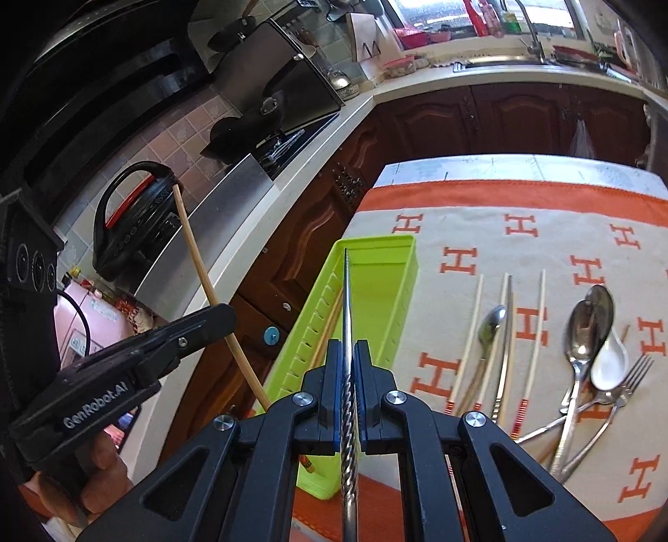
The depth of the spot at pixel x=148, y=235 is 15.4 inches.
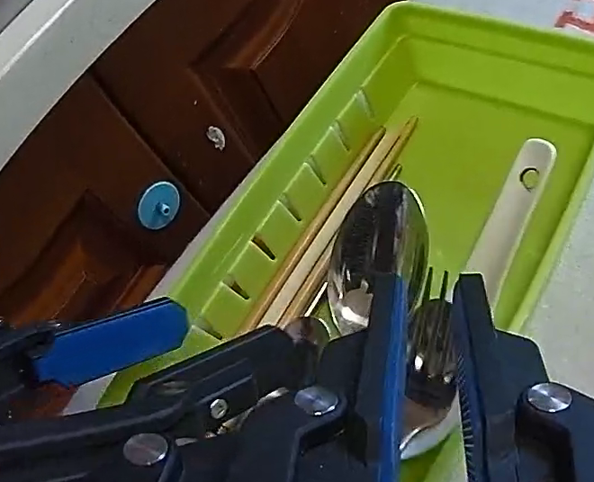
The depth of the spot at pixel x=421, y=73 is 10.3 inches.
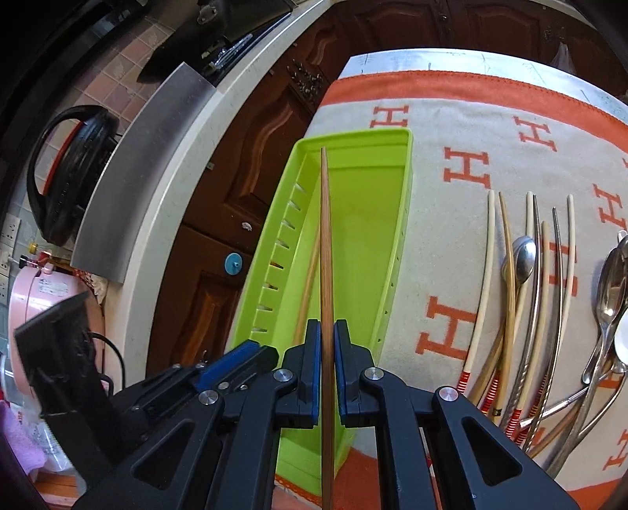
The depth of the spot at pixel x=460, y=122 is 7.7 inches.
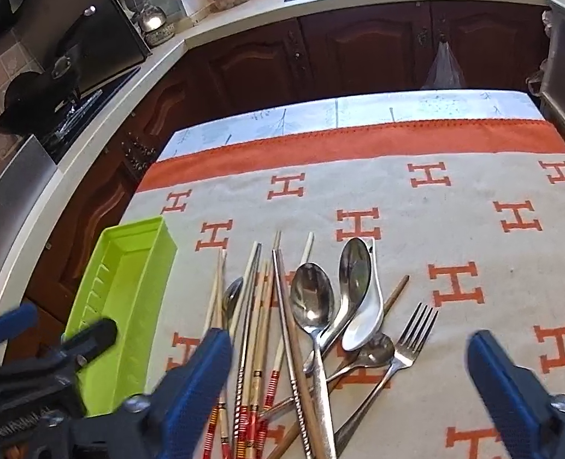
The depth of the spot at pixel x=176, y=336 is 13.1 inches.
